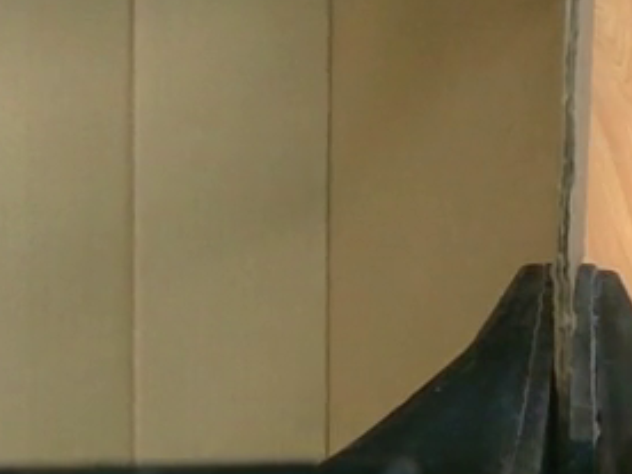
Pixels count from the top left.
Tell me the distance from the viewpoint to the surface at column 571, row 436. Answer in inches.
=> The surface at column 571, row 436 has a depth from the camera of 3.3 inches.
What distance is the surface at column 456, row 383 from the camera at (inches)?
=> The distance from the camera to the surface at column 456, row 383 comes out to 3.9 inches.
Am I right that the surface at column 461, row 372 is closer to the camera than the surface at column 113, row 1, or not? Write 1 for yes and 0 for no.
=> 1
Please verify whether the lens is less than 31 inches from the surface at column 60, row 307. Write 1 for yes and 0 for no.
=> 1
